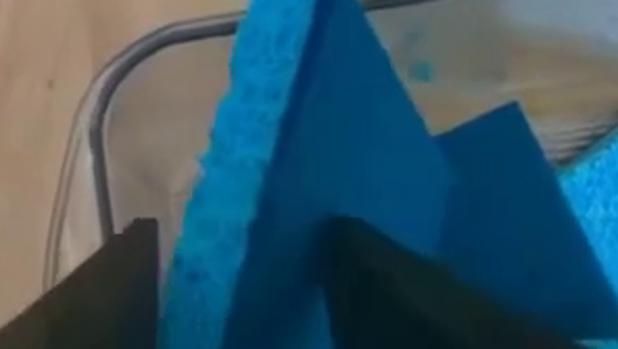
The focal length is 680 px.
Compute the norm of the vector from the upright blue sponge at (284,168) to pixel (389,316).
25 mm.
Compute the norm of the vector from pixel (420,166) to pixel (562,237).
57 mm.
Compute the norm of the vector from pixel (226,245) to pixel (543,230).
123 mm.
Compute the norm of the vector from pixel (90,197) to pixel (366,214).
113 mm.
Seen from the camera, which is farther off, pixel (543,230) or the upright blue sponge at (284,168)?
Pixel (543,230).
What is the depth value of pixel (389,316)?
85 mm.
